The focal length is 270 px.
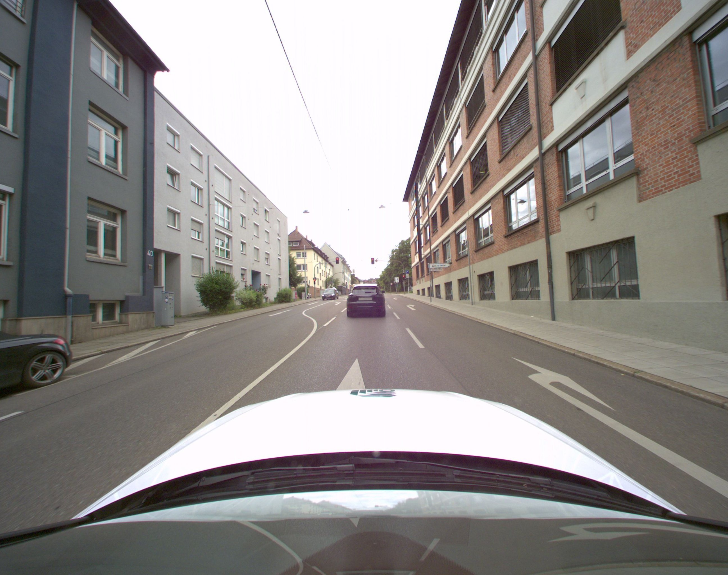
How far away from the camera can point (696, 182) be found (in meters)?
5.38

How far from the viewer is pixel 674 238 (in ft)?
19.1

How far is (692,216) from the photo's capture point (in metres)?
5.50

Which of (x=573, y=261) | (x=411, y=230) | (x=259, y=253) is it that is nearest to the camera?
(x=573, y=261)

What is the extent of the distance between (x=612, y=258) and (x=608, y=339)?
236cm

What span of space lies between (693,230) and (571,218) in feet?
11.2

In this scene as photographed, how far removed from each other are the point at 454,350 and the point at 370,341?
229 cm

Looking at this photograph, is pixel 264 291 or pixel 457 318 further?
pixel 264 291

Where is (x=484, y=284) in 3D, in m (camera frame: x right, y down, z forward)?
(6.87, -0.10, 16.18)

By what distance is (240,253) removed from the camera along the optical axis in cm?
2694

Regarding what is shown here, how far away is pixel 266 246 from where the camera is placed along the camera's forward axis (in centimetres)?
3374

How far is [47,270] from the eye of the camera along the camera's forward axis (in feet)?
28.4

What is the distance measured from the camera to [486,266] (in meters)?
15.4

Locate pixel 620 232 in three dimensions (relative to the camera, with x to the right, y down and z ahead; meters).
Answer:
(6.53, -1.39, 7.10)

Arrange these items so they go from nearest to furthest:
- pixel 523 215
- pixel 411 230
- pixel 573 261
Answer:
pixel 573 261
pixel 523 215
pixel 411 230

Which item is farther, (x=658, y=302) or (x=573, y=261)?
(x=573, y=261)

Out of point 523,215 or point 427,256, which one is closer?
point 523,215

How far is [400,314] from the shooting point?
578 inches

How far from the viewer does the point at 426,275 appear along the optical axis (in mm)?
33063

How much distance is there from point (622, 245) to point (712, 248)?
1958 millimetres

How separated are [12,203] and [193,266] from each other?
1141 cm

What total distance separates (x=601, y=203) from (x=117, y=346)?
15537mm

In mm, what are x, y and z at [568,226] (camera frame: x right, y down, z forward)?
(6517, -1930, 8922)
